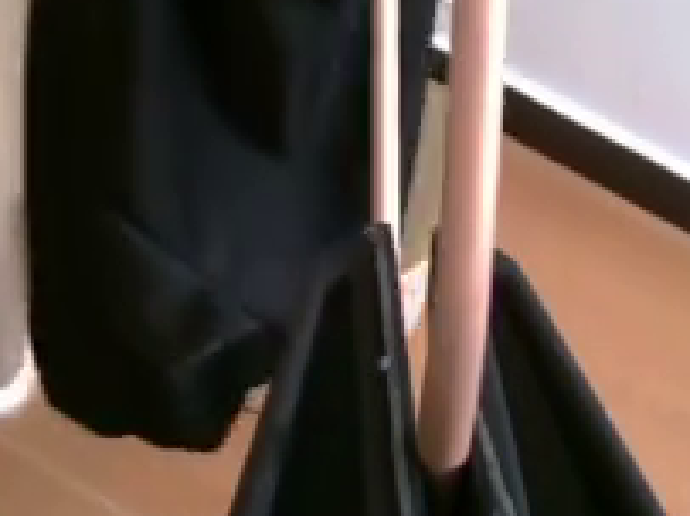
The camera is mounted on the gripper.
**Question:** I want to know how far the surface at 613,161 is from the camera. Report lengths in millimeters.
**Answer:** 1667 mm, roughly.

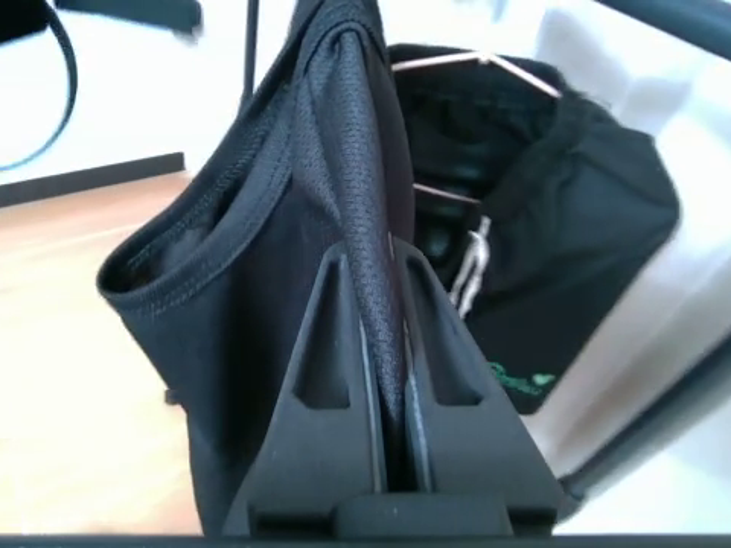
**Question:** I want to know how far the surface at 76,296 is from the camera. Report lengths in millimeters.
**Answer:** 1358 mm, roughly.

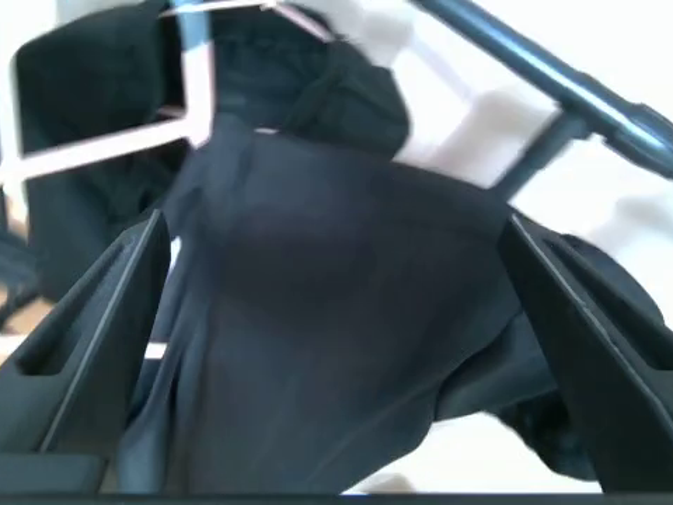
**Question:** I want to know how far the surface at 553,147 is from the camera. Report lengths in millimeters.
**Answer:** 332 mm, roughly.

